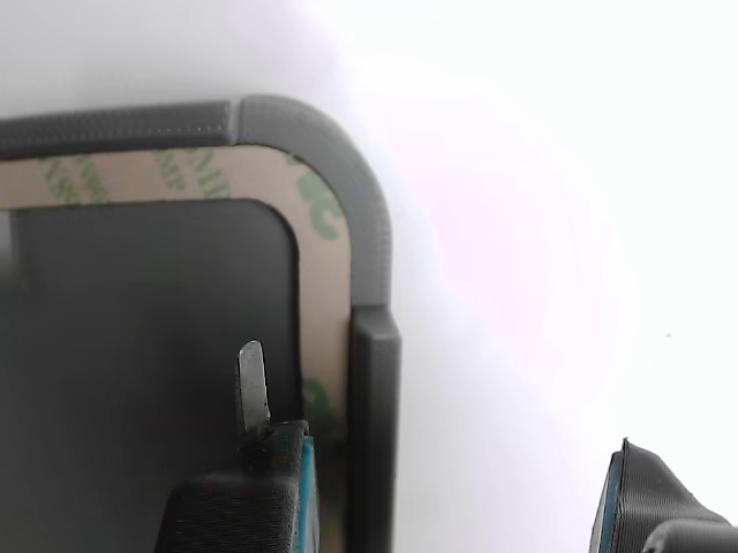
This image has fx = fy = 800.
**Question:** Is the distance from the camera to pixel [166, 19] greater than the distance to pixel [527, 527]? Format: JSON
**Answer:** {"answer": false}

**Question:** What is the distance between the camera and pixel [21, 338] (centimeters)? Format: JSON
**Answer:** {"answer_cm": 17.0}

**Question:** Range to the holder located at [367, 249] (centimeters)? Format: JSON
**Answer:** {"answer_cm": 17.0}

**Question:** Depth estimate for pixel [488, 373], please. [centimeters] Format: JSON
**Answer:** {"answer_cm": 24.1}

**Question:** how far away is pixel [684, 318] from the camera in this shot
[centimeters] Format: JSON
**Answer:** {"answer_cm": 24.3}

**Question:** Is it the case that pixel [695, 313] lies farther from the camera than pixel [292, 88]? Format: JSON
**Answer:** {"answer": true}

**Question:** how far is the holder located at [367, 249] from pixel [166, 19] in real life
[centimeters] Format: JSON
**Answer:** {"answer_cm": 9.2}

